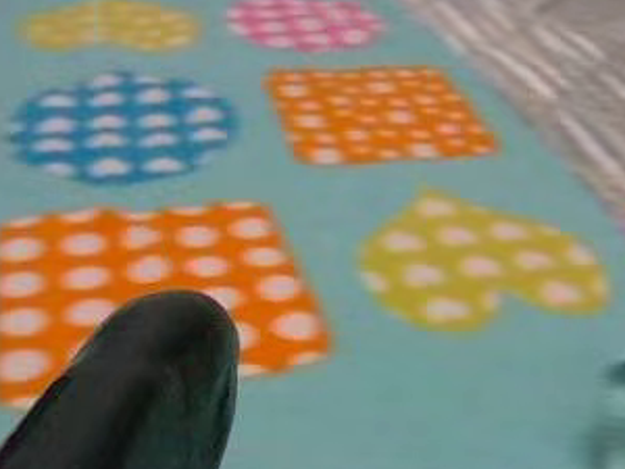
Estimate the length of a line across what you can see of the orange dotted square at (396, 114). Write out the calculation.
Physical size ~ 13.7 cm
Opposite edges: (281, 118), (476, 112)
Apparent size = sqrt((476 - 281)**2 + (118 - 112)**2) = 195 px
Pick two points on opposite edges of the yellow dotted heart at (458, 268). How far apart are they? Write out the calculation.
Physical size ~ 12.6 cm
Opposite edges: (366, 240), (598, 310)
Apparent size = sqrt((598 - 366)**2 + (310 - 240)**2) = 242 px
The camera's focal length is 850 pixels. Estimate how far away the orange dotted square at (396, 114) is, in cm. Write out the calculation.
Depth = focal length * physical size / apparent size = 850 * 13.7 / 195 = 59.7 cm
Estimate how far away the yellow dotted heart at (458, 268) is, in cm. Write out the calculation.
Depth = focal length * physical size / apparent size = 850 * 12.6 / 242 = 44.3 cm
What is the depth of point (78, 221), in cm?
43.1
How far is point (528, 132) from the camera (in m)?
0.583
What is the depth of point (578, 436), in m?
0.347
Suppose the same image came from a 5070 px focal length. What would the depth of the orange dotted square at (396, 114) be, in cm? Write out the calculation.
Depth = focal length * physical size / apparent size = 5070 * 13.7 / 195 = 356.2 cm
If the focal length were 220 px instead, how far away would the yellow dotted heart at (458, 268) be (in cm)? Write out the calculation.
Depth = focal length * physical size / apparent size = 220 * 12.6 / 242 = 11.5 cm
